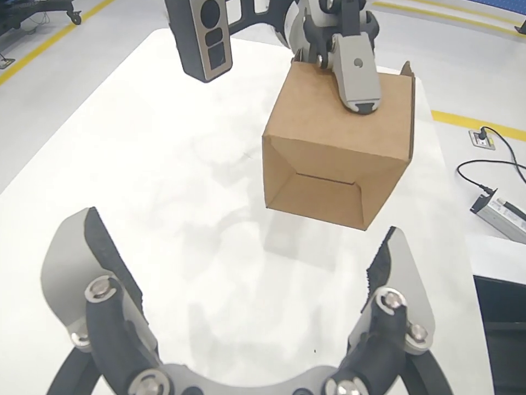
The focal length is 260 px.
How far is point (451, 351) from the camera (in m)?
0.254
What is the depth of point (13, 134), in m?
1.267
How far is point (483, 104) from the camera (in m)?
1.494
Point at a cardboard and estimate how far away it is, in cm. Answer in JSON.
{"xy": [331, 164], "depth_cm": 15.8}
